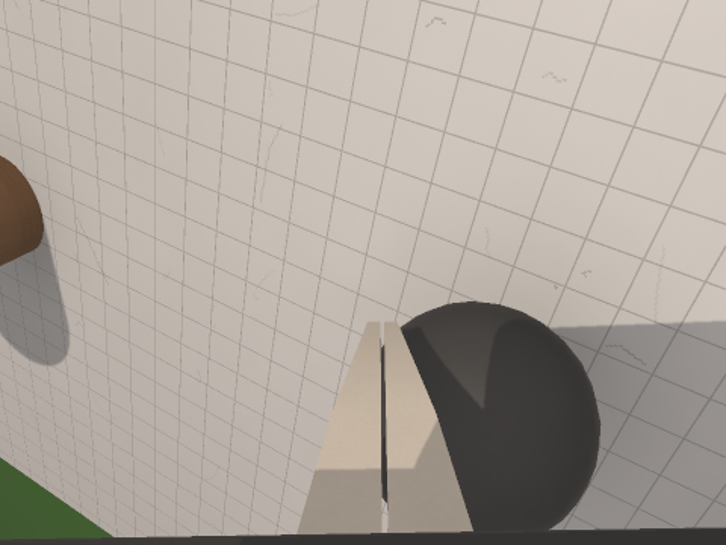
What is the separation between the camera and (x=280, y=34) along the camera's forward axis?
0.175 meters

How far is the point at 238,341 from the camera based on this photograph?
23.9 centimetres

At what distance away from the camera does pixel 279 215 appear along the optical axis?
0.203 metres

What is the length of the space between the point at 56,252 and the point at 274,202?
0.142 metres

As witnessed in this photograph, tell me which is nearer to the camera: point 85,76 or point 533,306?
point 533,306

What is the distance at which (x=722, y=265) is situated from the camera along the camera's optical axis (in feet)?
0.458

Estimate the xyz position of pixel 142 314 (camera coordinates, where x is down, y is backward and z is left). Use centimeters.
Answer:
(2.0, -26.3, 10.4)

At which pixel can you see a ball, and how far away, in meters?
[505,412], 0.122 meters

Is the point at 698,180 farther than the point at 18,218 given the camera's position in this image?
No

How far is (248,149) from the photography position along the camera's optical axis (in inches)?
7.80

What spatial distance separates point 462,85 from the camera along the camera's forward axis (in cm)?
15.5

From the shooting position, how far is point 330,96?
175 millimetres

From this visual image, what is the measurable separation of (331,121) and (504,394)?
0.104 metres

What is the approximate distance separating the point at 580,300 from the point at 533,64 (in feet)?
0.227

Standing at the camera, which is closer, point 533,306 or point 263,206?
point 533,306

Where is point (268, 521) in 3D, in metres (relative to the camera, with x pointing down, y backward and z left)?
(0.126, -0.279, 0.048)

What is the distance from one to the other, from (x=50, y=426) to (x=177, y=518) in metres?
0.104

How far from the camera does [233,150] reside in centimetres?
20.2
